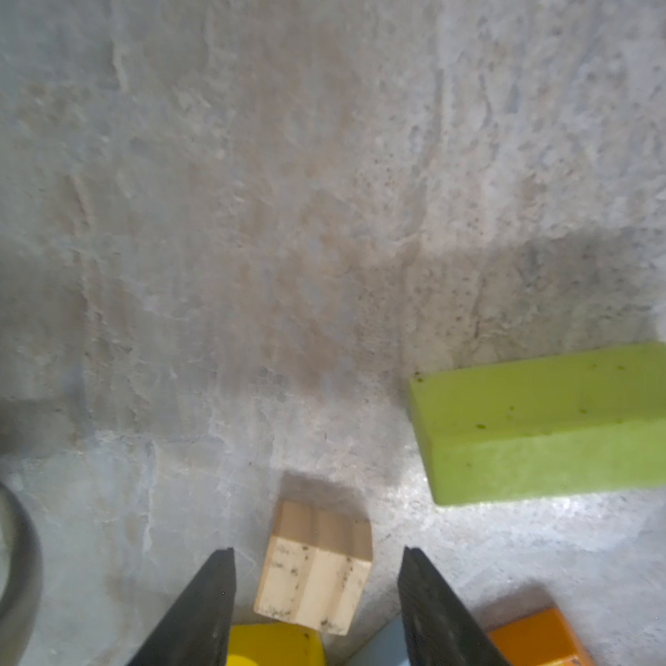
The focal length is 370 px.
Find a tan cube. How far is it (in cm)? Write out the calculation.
Position in the image: (320, 551)
Endpoints: (266, 556), (365, 581)
Apparent size = sqrt((365 - 266)^2 + (581 - 556)^2) = 102 px
Actual size: about 2.9 cm
Depth = focal length * actual size / apparent size = 370 * 2.9 / 102 = 10.5 cm
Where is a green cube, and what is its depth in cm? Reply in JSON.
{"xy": [634, 414], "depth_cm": 6.8}
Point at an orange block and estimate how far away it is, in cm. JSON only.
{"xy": [534, 641], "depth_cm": 11.5}
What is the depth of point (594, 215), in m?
0.083
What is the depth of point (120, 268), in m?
0.097
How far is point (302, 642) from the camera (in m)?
0.125
